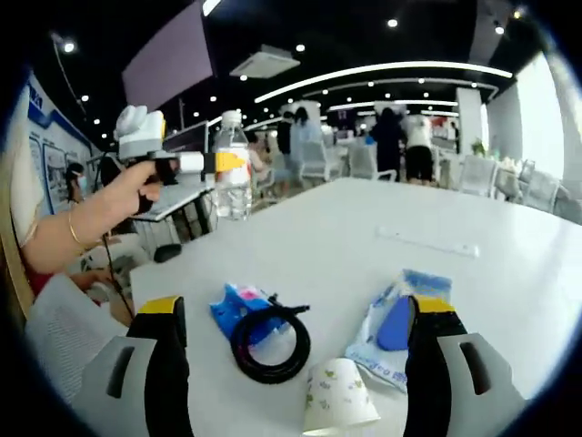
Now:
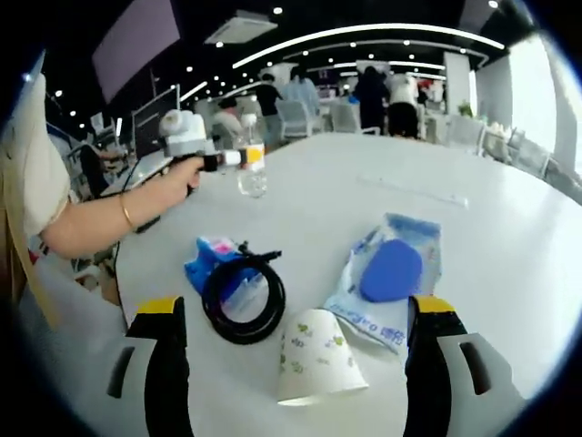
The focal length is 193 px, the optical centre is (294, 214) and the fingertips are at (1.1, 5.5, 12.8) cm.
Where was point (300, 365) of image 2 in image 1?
[327, 403]
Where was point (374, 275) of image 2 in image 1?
[390, 327]
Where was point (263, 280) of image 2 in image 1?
[290, 330]
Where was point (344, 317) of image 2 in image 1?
[362, 364]
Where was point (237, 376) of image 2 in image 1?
[262, 410]
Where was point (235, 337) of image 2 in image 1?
[261, 377]
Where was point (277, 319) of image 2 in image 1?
[302, 363]
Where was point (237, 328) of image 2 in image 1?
[264, 370]
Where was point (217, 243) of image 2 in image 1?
[243, 289]
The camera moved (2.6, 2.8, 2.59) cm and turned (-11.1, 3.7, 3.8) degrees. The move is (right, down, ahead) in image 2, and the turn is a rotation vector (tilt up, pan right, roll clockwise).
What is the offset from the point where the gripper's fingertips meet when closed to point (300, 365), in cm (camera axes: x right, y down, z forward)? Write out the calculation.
Same point in image 1: (327, 403)
Lens distortion: too large to triangulate
Estimated depth ≈ 10.6 cm
Right of the camera ≈ 0.4 cm
Down from the camera ≈ 10.6 cm
Offset = (right, down, depth) - fingertips = (0.4, 10.6, 10.6) - (1.1, 5.5, 12.8) = (-0.7, 5.1, -2.2) cm
Between the fingers? no
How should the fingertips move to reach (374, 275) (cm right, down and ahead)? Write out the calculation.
Same point in image 1: (390, 327)
Lens distortion: too large to triangulate
Estimated depth ≈ 21.8 cm
Right of the camera ≈ 9.9 cm
Down from the camera ≈ 7.5 cm
Offset = (right, down, depth) - fingertips = (9.9, 7.5, 21.8) - (1.1, 5.5, 12.8) = (8.8, 2.0, 9.0) cm
Between the fingers? no
